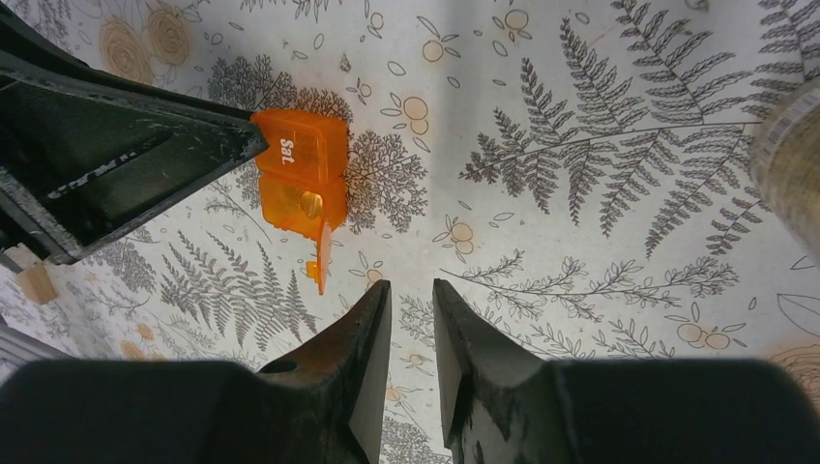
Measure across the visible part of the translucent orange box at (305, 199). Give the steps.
Actual size ≈ 4.3 cm
Endpoints: (261, 205), (346, 195)
Apparent size = sqrt((346 - 261)^2 + (205 - 195)^2) = 86 px
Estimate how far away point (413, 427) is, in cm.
28.1
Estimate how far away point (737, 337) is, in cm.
16.8
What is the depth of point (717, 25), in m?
0.128
